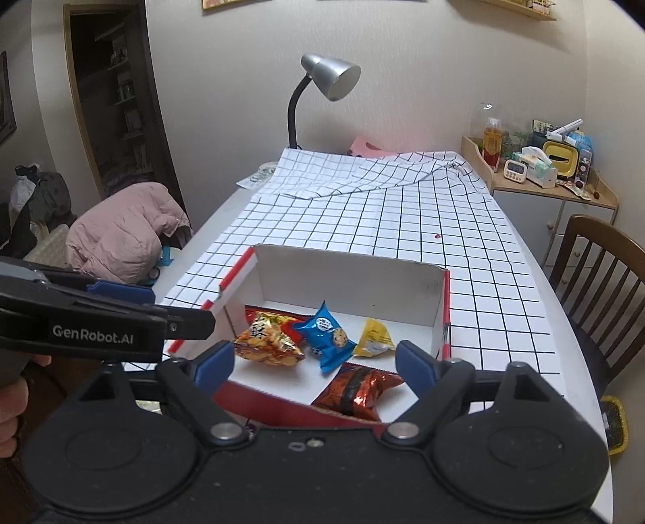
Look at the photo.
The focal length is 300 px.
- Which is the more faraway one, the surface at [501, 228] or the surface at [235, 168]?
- The surface at [235, 168]
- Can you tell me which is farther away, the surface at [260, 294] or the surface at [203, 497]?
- The surface at [260, 294]
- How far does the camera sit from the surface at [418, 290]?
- About 39 cm
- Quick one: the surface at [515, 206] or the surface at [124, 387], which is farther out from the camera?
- The surface at [515, 206]
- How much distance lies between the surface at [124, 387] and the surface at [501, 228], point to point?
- About 76 cm
